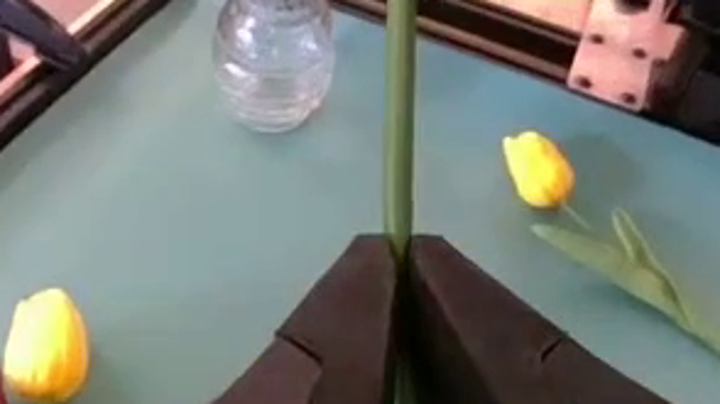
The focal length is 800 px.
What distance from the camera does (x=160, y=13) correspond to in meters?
0.541

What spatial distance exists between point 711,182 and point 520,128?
0.397 feet

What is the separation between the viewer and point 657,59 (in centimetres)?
55.3

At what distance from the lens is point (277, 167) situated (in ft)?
1.525

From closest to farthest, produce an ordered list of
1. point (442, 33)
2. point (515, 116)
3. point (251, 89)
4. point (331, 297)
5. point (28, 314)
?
point (331, 297) → point (28, 314) → point (251, 89) → point (515, 116) → point (442, 33)

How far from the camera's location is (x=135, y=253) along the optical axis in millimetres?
413

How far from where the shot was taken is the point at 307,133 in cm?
48.6

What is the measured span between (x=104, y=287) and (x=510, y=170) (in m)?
0.244

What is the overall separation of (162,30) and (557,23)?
0.285 metres

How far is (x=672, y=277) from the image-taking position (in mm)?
447

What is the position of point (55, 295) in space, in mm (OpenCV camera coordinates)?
(-137, 41, 355)

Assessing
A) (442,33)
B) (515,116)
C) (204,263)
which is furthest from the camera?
(442,33)

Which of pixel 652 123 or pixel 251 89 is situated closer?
pixel 251 89

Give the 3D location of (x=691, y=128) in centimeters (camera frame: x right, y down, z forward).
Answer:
(21.1, -4.8, 51.2)

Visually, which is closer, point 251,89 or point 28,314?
point 28,314

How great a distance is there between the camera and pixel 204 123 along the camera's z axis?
1.578ft

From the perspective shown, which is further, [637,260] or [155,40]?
[155,40]

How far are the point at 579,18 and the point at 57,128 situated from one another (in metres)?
0.380

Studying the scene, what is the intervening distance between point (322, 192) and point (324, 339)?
1.260 feet

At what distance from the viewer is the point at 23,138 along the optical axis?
17.76 inches

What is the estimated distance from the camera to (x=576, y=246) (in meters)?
0.440

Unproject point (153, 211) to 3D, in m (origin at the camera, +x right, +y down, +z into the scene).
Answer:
(-0.114, 0.005, 0.432)

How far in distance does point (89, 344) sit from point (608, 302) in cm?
26.6
